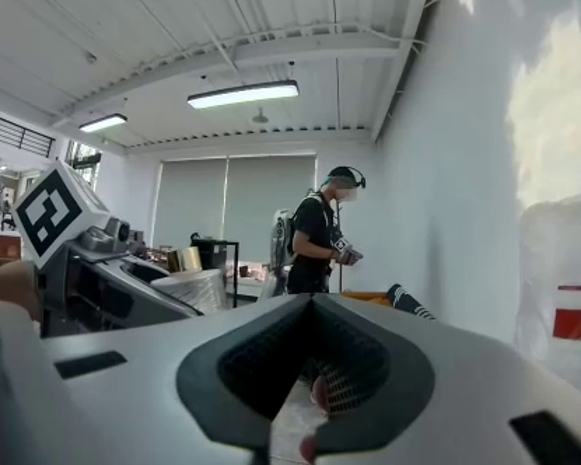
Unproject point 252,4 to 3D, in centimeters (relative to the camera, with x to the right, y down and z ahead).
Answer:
(-36.5, -172.5, 110.9)

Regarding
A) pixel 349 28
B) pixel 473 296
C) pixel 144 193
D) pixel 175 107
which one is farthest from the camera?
pixel 144 193

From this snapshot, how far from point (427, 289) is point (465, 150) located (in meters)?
1.085

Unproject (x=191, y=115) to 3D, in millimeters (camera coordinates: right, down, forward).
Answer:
(-1654, -1813, 3013)

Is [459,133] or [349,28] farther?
[349,28]

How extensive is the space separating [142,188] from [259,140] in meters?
2.803

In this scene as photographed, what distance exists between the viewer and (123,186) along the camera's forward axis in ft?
13.962

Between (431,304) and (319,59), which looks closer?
(431,304)

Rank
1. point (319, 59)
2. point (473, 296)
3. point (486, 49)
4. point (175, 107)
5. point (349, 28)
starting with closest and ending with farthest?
point (486, 49) < point (473, 296) < point (349, 28) < point (319, 59) < point (175, 107)

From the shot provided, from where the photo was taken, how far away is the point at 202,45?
1530mm

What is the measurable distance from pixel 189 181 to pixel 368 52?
3.932 metres

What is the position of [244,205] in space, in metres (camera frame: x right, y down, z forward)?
(-0.841, -0.481, 3.844)

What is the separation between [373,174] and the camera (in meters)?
3.094

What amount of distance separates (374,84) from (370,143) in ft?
4.086

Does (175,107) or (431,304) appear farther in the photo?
(175,107)

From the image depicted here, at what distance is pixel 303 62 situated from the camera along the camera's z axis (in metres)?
1.763

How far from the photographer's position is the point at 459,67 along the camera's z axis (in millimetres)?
736

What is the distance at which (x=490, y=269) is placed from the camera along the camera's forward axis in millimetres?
728

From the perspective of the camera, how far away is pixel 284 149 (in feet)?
11.658

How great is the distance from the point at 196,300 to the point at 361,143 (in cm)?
356.4

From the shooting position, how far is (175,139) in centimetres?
400.1

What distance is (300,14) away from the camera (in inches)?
46.28

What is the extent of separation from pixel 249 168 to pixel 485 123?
11.946 feet
